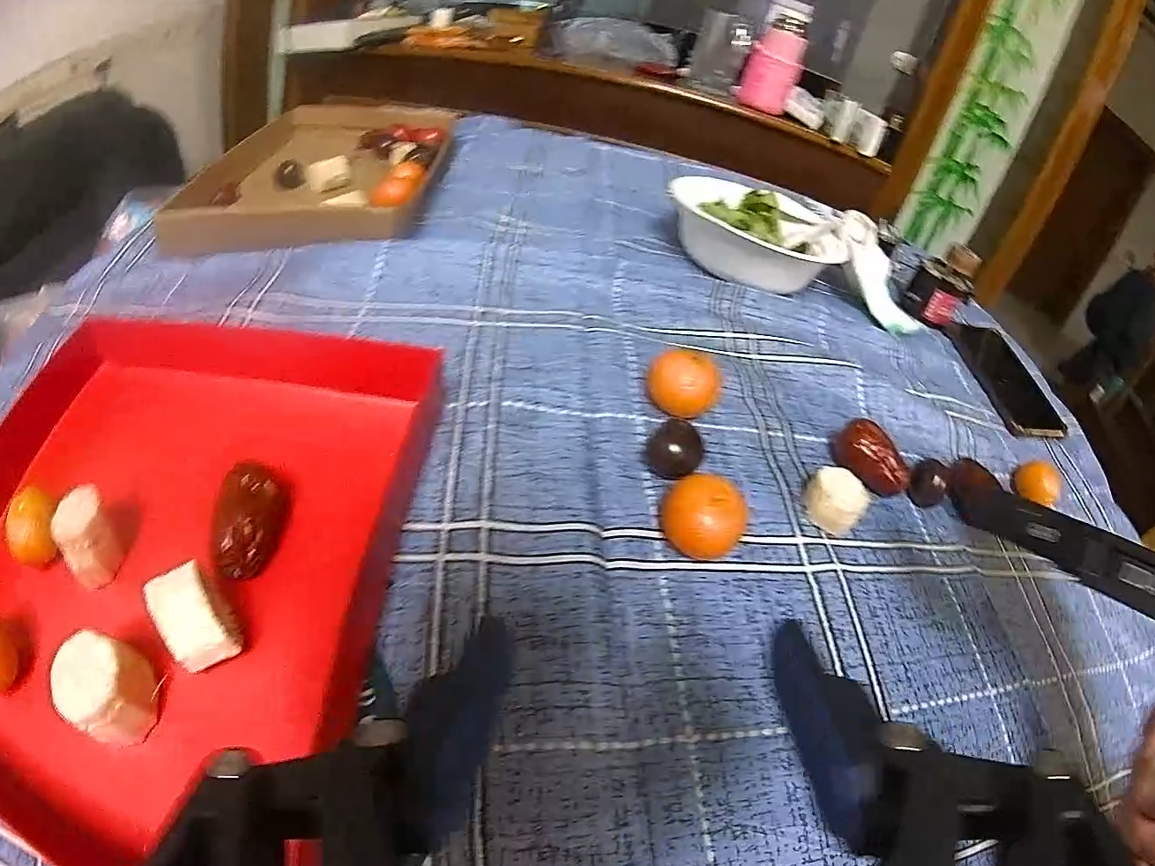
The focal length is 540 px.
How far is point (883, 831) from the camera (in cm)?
6.1
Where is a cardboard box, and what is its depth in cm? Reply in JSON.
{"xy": [267, 217], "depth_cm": 26.2}
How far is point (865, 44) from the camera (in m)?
0.658
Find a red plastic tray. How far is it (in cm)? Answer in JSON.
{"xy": [179, 432], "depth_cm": 18.4}
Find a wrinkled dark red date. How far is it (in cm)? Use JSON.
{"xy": [865, 448], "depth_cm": 26.7}
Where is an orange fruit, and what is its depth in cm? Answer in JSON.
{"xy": [703, 516], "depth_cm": 20.5}
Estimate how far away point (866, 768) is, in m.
0.068
